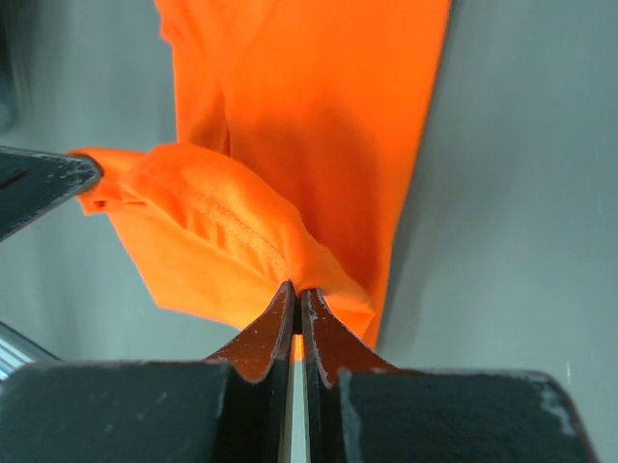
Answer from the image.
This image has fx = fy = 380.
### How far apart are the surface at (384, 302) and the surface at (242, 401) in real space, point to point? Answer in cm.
21.4 centimeters

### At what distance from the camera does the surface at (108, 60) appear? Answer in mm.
310 millimeters

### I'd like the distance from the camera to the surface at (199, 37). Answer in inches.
9.9 inches

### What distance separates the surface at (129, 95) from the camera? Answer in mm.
310 millimeters

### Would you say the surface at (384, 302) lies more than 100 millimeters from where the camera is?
yes

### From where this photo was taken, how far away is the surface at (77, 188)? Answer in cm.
21.6 centimeters

